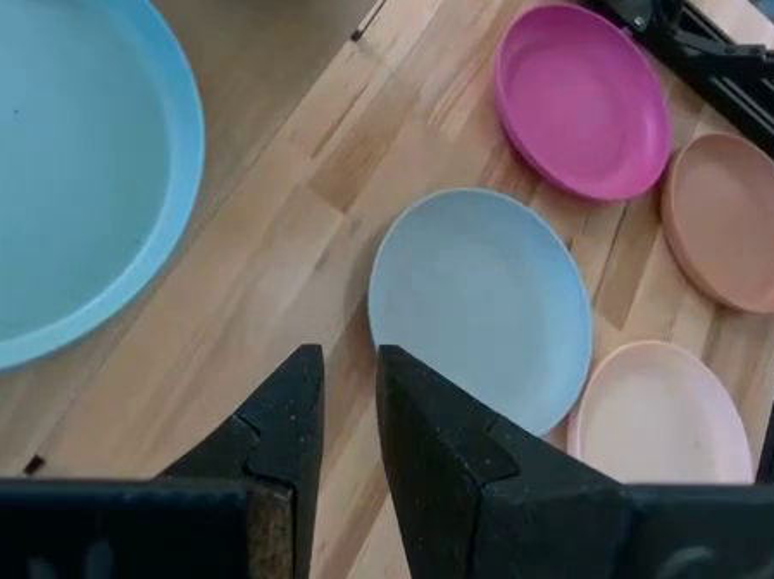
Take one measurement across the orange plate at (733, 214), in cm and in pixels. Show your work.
True size ≈ 18.8 cm
Edges: (697, 138), (771, 310)
Apparent size = √((771 − 697)² + (310 − 138)²) = 187 px
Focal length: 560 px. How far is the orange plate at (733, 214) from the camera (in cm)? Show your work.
Distance = focal length × true size ÷ apparent size = 560 × 18.8 ÷ 187 = 56.3 cm
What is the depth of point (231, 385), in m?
0.376
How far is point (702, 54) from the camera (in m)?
0.580
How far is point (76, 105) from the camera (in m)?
0.233
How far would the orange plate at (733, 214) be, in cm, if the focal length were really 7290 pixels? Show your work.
Distance = focal length × true size ÷ apparent size = 7290 × 18.8 ÷ 187 = 732.9 cm
